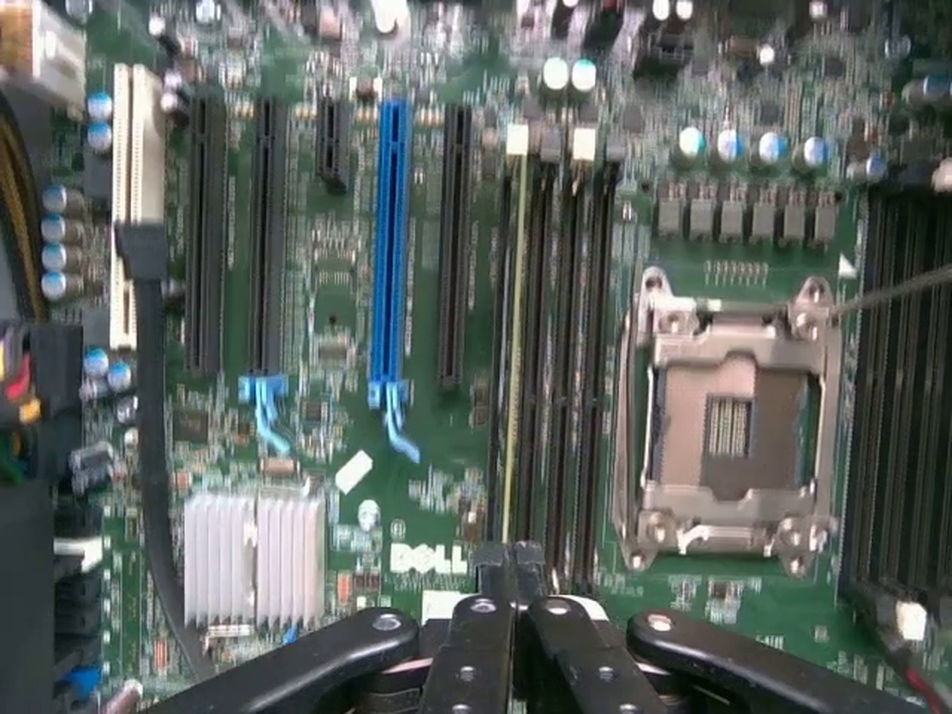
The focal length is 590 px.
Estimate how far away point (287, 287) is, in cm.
19.7
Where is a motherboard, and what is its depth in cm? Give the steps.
Position in the image: (513, 256)
Opposite edges: (88, 349), (859, 349)
Span in the image = 859 - 88 = 771 px
Actual span: about 26.0 cm
Depth = focal length * actual span / span in the image = 590 * 26.0 / 771 = 19.9 cm
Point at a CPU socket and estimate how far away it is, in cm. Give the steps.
Position in the image: (729, 383)
Opposite edges: (722, 552), (733, 304)
Span in the image = sqrt((733 - 722)^2 + (552 - 304)^2) = 248 px
Actual span: about 8.4 cm
Depth = focal length * actual span / span in the image = 590 * 8.4 / 248 = 20.0 cm
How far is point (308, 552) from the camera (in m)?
0.193
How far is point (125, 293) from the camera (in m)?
0.181
